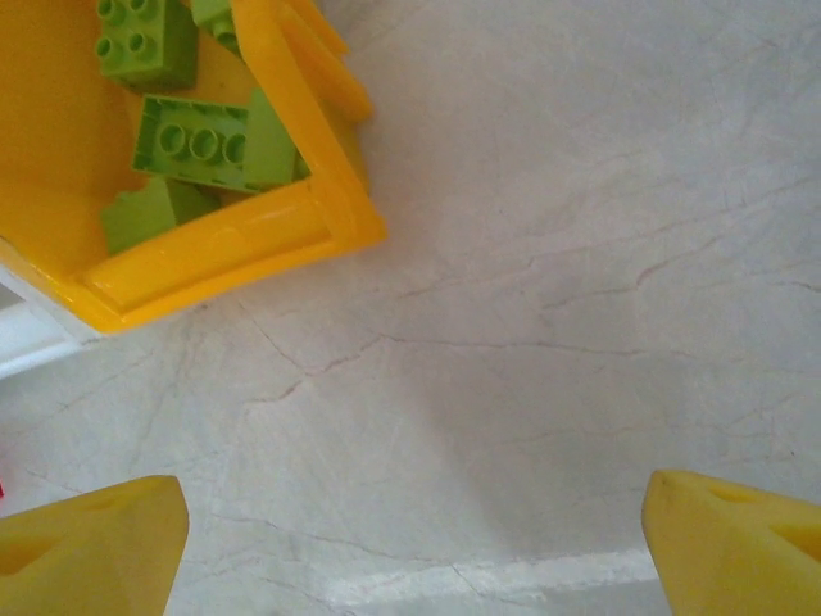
Would shoving the lime green lego at <146, 45> leftward bring it closer to the middle of the picture?
no
To measure how far the lime green lego at <146, 45> is from the gripper, holding the tape's zero end at the lime green lego at <146, 45>, which way would the tape run as seen from the camera, left or right?
right
